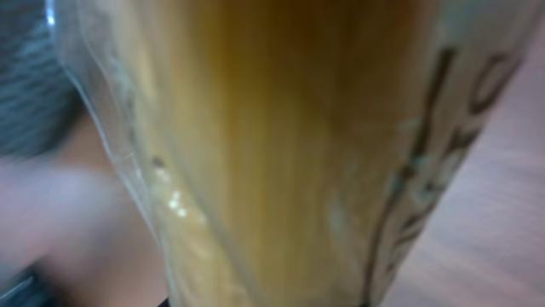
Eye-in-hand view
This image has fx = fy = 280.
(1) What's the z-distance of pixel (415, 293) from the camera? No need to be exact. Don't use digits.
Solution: two hundred ninety millimetres
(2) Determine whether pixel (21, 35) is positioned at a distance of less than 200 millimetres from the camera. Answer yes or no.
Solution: no
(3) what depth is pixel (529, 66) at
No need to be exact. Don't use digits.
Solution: three hundred ten millimetres
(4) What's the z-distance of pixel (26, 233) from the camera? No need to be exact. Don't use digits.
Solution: four hundred seventy-four millimetres
